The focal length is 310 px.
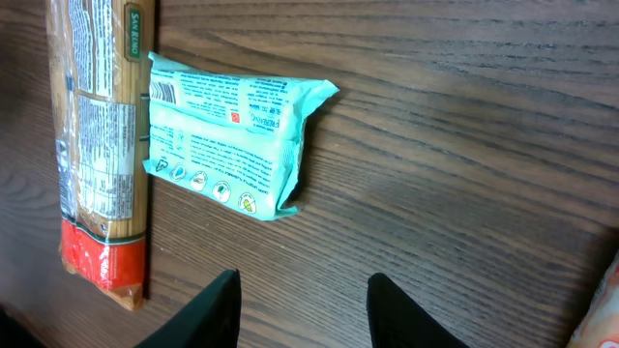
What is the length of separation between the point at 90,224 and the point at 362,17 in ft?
0.746

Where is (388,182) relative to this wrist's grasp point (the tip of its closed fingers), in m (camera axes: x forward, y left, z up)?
(0.061, -0.041, 0.030)

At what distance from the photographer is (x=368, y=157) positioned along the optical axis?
158 millimetres

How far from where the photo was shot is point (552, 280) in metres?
0.132

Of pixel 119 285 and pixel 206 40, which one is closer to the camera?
pixel 206 40

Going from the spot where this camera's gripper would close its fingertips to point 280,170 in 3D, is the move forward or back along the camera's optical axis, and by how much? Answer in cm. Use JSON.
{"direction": "forward", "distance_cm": 5.8}

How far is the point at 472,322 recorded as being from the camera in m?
0.149

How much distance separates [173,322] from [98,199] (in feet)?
0.640

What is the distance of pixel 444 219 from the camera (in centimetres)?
14.7

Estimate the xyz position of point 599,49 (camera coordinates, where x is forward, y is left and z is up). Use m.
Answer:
(0.114, -0.107, 0.045)

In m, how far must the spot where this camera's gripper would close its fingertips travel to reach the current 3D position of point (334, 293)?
0.094

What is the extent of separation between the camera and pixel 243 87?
15.5 centimetres

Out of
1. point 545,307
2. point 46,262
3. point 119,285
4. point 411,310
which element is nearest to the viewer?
point 411,310

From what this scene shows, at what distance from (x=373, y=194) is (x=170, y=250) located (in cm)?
16.6

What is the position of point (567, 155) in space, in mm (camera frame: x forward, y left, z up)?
(123, -103, 7)

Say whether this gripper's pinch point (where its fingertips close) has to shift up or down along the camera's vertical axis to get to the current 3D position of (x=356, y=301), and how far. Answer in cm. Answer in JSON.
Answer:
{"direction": "down", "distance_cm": 3.7}

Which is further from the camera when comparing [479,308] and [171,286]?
[171,286]

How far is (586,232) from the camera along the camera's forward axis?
0.124 meters

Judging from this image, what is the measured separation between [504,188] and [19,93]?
1.313ft

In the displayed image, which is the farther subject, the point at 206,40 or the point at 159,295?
the point at 159,295

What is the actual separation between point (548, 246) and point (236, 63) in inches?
7.07

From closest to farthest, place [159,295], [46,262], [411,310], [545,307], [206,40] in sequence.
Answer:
[411,310]
[545,307]
[206,40]
[159,295]
[46,262]

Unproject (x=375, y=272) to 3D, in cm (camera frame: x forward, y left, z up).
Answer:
(16.7, -3.7, -5.3)

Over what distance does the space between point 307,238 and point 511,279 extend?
10.2 cm

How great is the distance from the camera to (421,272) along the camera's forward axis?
0.156 metres

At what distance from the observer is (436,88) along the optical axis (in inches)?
5.49

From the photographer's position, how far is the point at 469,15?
129 millimetres
